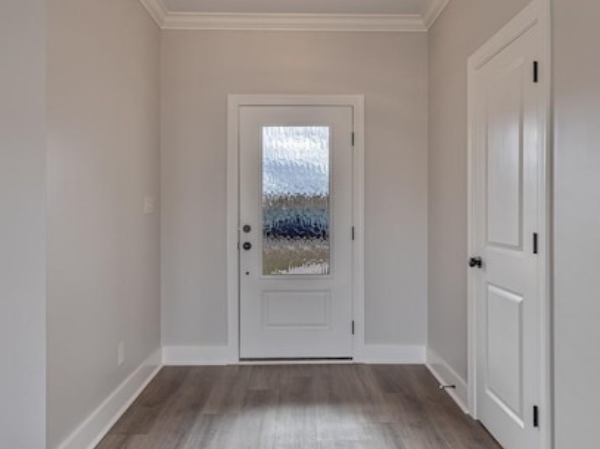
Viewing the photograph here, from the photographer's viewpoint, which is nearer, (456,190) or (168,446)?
(168,446)

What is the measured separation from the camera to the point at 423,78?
3.73 m

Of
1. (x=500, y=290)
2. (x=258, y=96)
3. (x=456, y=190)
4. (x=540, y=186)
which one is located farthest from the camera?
(x=258, y=96)

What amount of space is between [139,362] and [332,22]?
2.80m

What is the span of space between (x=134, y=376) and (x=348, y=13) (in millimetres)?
2934

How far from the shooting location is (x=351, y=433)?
101 inches

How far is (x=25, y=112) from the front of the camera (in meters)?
1.96

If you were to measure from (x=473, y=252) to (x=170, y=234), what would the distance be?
2212mm

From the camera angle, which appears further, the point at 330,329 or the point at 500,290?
the point at 330,329

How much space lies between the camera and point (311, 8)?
137 inches

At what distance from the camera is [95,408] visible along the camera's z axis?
252 centimetres

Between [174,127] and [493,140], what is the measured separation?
7.63 feet

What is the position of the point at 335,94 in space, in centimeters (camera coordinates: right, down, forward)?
(27, -100, 370)

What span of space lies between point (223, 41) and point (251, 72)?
1.04 feet

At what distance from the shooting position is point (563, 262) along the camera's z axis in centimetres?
181

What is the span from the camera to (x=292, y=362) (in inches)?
147

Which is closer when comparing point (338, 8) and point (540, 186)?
point (540, 186)

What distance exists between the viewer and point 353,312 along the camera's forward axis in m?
3.77

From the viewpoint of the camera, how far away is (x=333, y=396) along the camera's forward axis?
309 cm

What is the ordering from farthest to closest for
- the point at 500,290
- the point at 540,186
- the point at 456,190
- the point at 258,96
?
the point at 258,96 > the point at 456,190 > the point at 500,290 > the point at 540,186

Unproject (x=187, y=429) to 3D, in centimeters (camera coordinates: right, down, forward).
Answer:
(-61, 111, 265)

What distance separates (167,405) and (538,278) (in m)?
2.22

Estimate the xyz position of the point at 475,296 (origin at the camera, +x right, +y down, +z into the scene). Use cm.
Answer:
(98, 40, 272)
